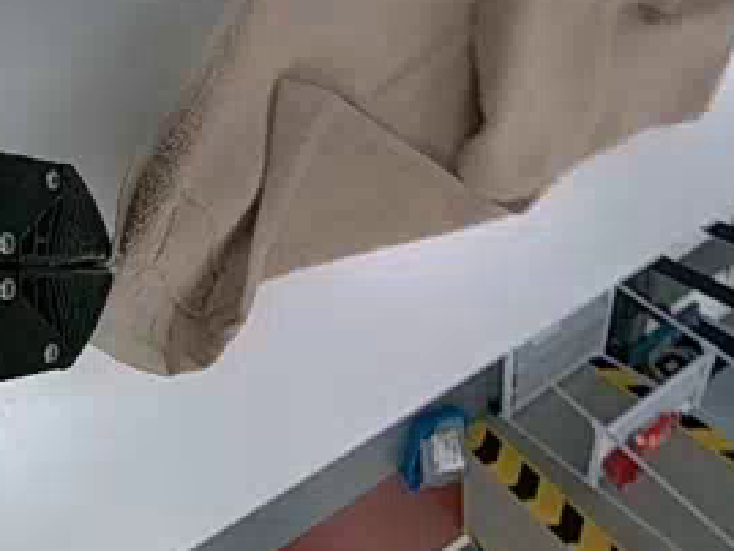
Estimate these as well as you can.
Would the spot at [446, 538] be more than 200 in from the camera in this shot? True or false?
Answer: false
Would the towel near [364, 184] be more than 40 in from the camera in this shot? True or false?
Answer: false
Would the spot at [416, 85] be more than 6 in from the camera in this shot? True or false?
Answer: true
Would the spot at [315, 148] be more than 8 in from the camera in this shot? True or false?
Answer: true
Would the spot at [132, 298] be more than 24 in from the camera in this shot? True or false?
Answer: false
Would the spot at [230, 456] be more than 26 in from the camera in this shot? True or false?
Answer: false
